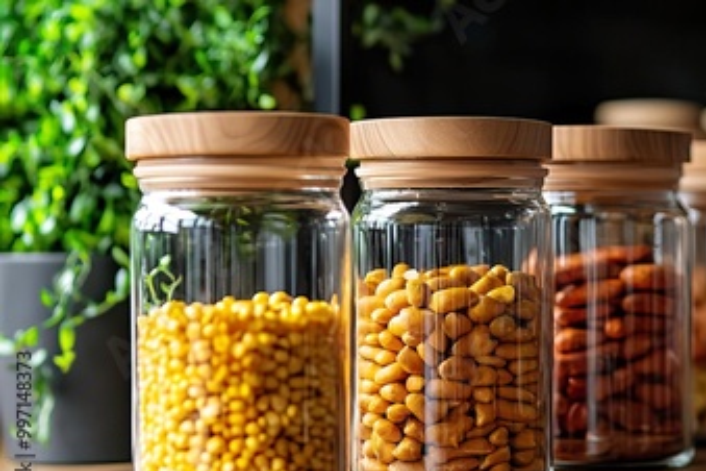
Query: From where this photo was taken, how far away is the jar with yellow corn kernel at pixel 240,313 (millimetres)?
Result: 1009 mm
Query: What is the longest dimension of the jar with red bean at pixel 619,296 (millimetres)?
Result: 160 mm
Query: Give an estimate of the overall length of the wooden lid at pixel 236,134. (Unit: millimetres)
Result: 89 mm
Query: Please report the distance between the lens and the wooden lid at pixel 236,134. (Unit: millimetres)
Result: 996 mm
Query: Please determine how far apart the jar with red bean at pixel 619,296 and the jar with yellow corn kernel at pixel 240,313 are. (Unit: millimetres)
Result: 230 mm
